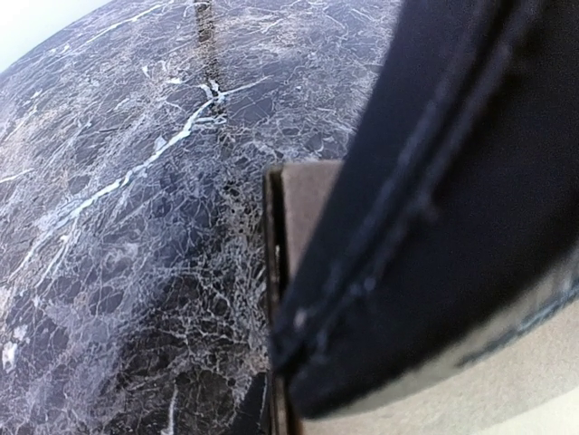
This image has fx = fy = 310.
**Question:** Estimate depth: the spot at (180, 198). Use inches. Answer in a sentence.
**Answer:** The spot at (180, 198) lies at roughly 6.4 in from the camera.

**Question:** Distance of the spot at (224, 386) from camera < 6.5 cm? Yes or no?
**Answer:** no

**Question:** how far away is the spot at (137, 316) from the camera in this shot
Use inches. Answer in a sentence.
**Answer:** The depth of the spot at (137, 316) is 5.0 in.

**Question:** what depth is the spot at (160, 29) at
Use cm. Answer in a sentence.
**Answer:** The estimated depth of the spot at (160, 29) from the camera is 29.0 cm.

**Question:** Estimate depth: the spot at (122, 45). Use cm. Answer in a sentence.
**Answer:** Seen from the camera, the spot at (122, 45) lies at a depth of 27.1 cm.

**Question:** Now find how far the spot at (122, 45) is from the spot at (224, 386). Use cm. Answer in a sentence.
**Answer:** A straight line from the spot at (224, 386) to the spot at (122, 45) would be 33.6 cm long.

